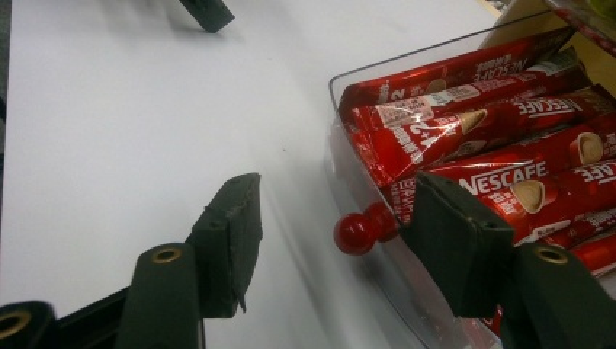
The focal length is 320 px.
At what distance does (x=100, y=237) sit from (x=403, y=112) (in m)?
0.14

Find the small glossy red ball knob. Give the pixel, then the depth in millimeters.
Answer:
[355,233], 107 millimeters

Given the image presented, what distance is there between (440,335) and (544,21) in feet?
0.52

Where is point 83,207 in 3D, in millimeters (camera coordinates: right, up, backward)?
(-101, -15, -142)

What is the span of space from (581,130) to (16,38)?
31.1 centimetres

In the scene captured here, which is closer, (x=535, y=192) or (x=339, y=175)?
(x=535, y=192)

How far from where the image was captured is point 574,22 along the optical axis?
0.414ft

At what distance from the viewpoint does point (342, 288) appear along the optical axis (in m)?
0.15

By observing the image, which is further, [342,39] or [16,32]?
[342,39]

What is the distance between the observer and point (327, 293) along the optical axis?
145 mm

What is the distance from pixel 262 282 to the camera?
0.14 m

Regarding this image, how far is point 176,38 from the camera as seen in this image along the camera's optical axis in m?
0.23

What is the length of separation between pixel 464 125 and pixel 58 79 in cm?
22.0

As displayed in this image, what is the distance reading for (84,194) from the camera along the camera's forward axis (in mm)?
145

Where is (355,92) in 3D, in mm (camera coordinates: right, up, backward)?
(20, 34, -129)

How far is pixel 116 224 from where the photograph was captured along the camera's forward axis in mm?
141

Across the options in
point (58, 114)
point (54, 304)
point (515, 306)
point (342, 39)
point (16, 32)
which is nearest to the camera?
point (515, 306)

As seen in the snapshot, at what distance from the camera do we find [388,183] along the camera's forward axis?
0.379 ft

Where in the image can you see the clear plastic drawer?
(379,277)
